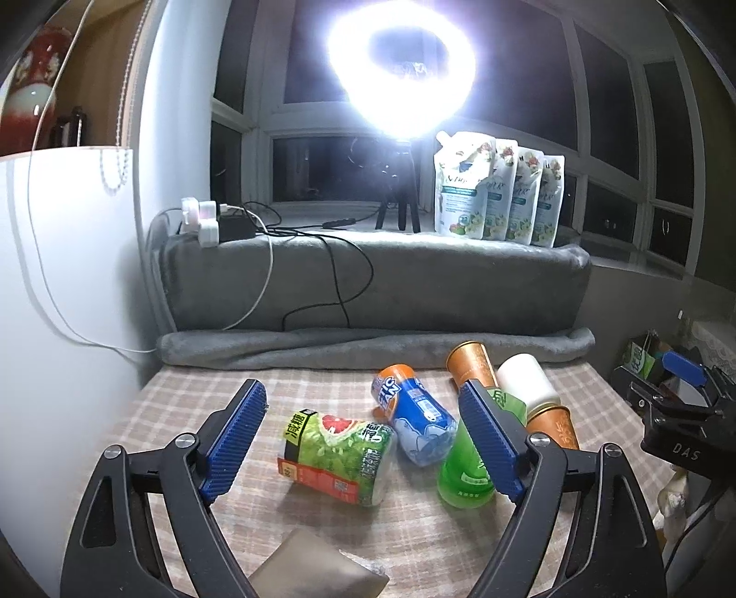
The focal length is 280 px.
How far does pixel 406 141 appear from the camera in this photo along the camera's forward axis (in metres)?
0.462

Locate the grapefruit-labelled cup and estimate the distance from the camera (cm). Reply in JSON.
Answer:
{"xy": [340, 458], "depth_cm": 21.3}

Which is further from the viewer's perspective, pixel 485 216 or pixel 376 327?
pixel 485 216

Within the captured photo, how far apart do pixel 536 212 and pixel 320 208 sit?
869 millimetres

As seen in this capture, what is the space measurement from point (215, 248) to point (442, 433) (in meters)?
0.418

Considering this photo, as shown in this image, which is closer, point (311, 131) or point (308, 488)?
point (308, 488)

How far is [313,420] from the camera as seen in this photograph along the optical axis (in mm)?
251

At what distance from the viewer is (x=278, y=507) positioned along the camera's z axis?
0.732 feet

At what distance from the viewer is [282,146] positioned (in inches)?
40.85

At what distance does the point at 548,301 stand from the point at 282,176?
109.8 cm

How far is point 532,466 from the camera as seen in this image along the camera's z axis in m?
0.063

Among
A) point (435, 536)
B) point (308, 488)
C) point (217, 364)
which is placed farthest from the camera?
point (217, 364)

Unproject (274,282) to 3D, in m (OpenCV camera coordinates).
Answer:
(-0.141, -0.037, 0.436)

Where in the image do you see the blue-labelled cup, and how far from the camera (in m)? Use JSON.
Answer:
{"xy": [415, 420], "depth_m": 0.278}

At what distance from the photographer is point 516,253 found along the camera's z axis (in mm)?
437

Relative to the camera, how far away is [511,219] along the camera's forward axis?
21.18 inches

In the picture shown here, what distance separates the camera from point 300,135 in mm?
995

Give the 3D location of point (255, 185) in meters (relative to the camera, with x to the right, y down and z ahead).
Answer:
(-0.438, -0.496, 1.030)

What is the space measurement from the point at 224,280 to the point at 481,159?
53.0cm
